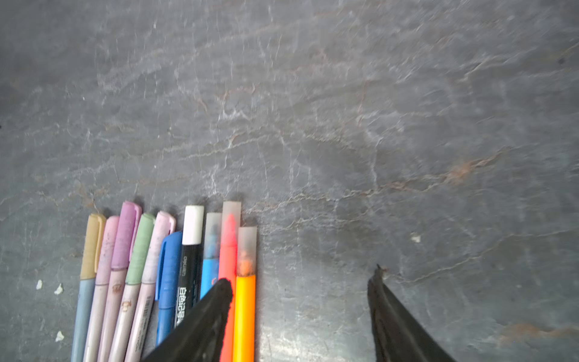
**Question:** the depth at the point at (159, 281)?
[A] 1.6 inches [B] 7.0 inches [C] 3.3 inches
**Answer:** B

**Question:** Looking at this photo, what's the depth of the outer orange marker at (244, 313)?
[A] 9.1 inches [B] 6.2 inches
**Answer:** B

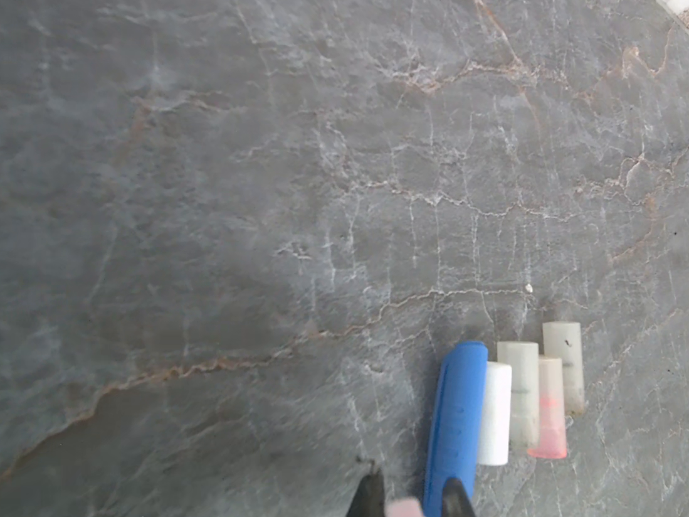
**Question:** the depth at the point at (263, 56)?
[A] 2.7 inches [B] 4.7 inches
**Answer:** B

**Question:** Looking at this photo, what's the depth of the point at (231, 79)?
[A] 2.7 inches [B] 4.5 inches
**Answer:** B

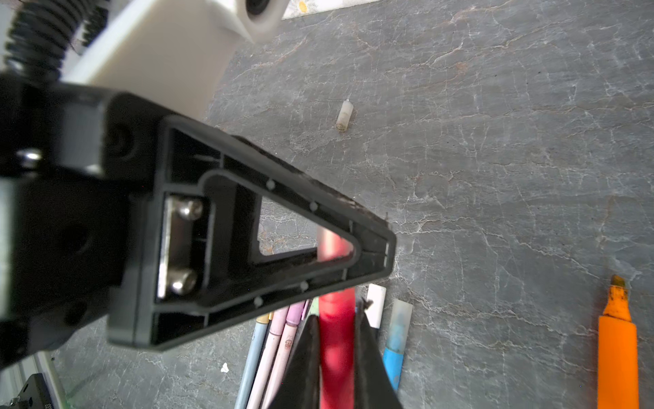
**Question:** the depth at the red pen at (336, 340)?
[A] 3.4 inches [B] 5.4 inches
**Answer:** A

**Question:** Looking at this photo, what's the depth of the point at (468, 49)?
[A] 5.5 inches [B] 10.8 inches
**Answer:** B

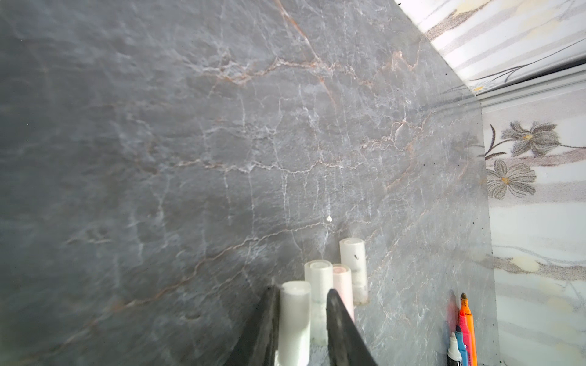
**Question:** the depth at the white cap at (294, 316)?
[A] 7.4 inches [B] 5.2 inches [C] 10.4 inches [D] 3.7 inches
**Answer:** D

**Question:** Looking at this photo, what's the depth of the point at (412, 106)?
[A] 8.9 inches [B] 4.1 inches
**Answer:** A

